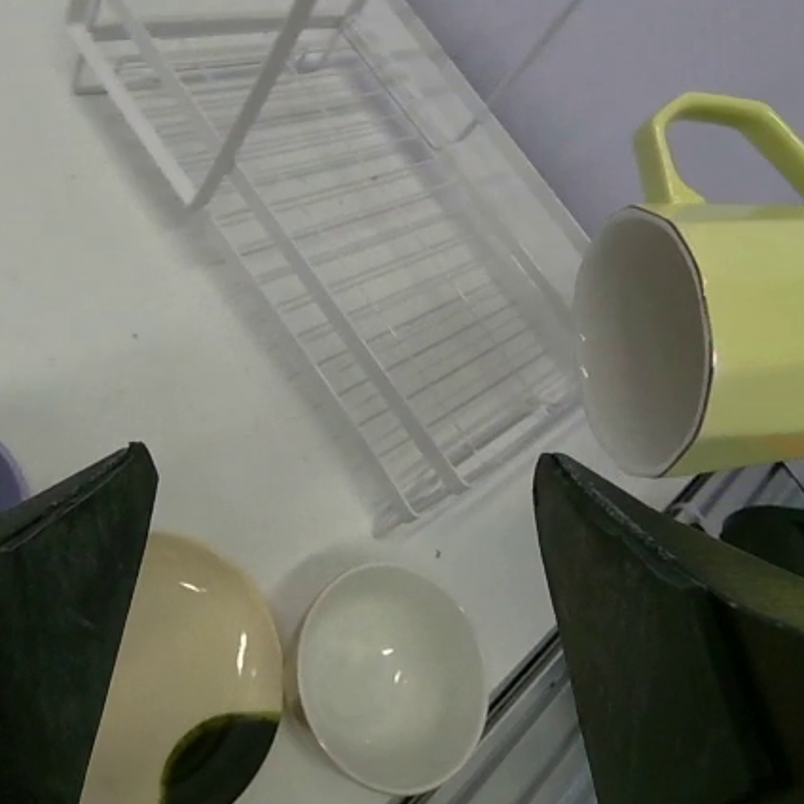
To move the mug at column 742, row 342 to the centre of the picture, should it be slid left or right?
Left.
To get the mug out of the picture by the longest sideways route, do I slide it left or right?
Left.
